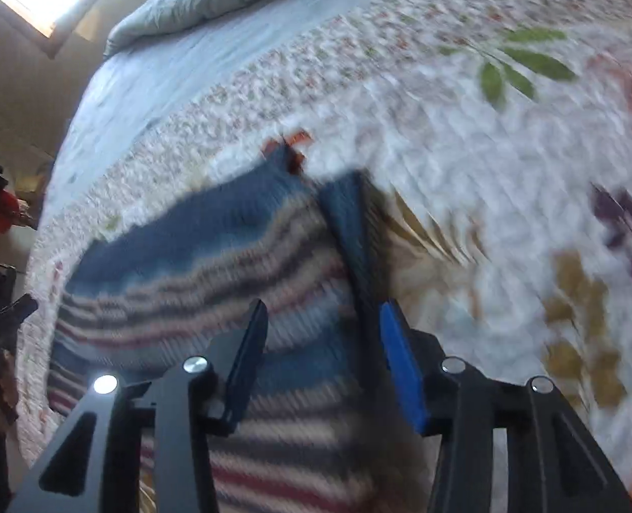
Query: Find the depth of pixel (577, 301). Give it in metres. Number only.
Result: 0.124
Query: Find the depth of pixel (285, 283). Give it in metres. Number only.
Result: 0.193
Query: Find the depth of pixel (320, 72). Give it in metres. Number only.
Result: 0.279
